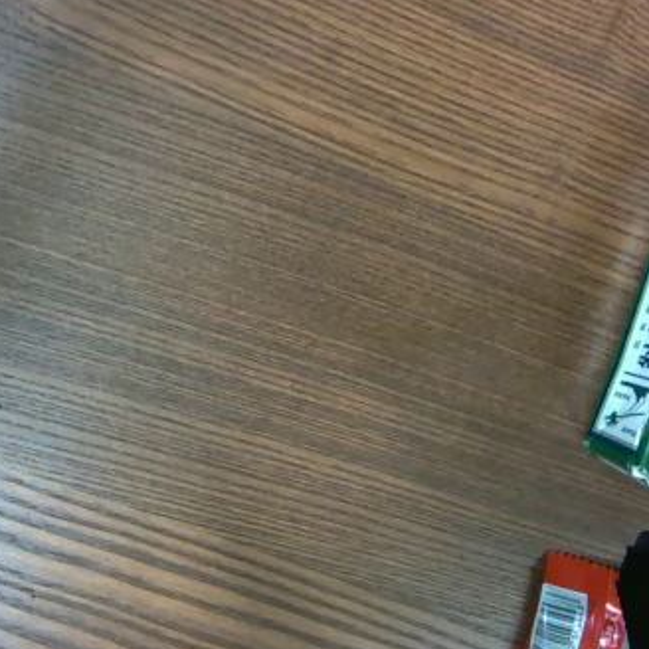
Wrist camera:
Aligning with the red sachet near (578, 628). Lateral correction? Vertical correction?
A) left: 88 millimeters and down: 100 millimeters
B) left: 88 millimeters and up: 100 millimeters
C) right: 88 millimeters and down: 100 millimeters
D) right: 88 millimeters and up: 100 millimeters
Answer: C) right: 88 millimeters and down: 100 millimeters
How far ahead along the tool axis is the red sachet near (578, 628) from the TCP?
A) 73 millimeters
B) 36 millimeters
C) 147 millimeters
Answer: A) 73 millimeters
